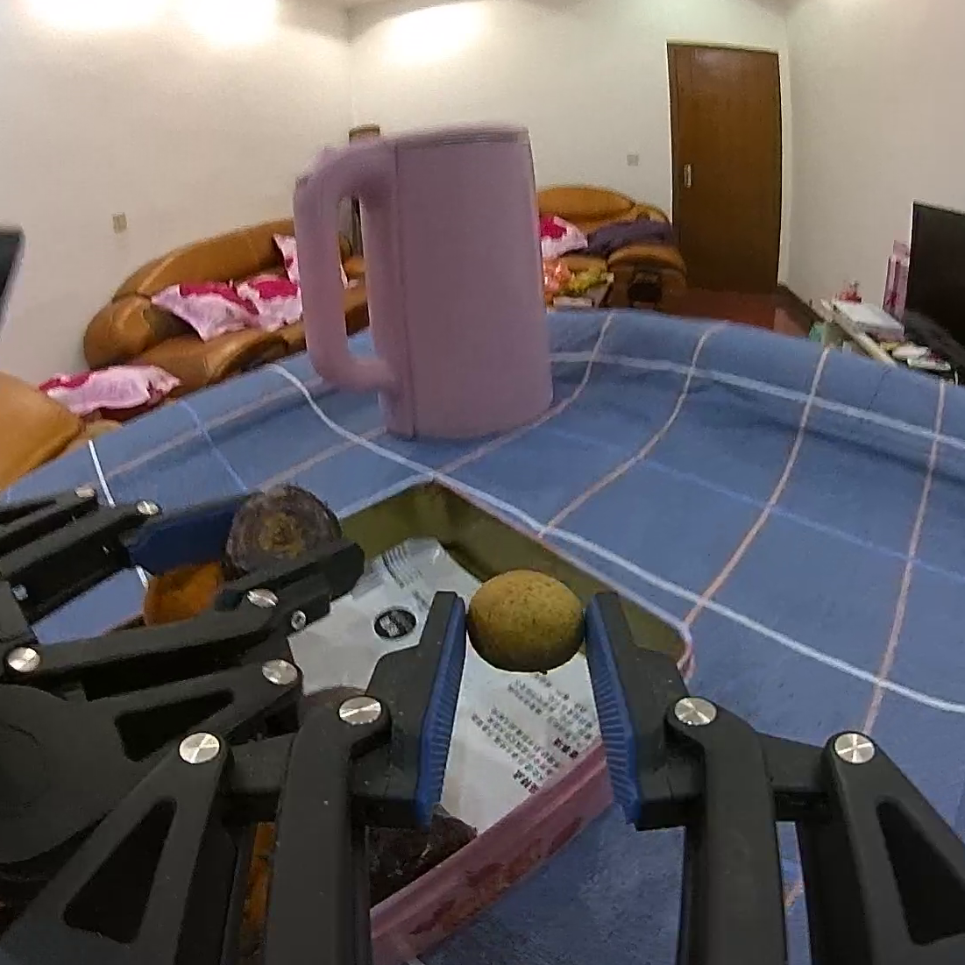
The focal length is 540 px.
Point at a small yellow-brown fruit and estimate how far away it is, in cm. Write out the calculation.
Position in the image: (526, 621)
Endpoints: (525, 569), (525, 673)
Size in the image = 673 − 569 = 104 px
True size ≈ 2.4 cm
Distance = focal length × true size ÷ size in the image = 540 × 2.4 ÷ 104 = 12.5 cm
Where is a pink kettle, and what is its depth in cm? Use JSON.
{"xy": [445, 287], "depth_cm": 33.0}
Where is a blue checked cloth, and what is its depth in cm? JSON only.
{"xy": [865, 567], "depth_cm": 23.0}
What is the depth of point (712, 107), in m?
3.22
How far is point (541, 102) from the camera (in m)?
3.44
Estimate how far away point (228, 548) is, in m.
0.15
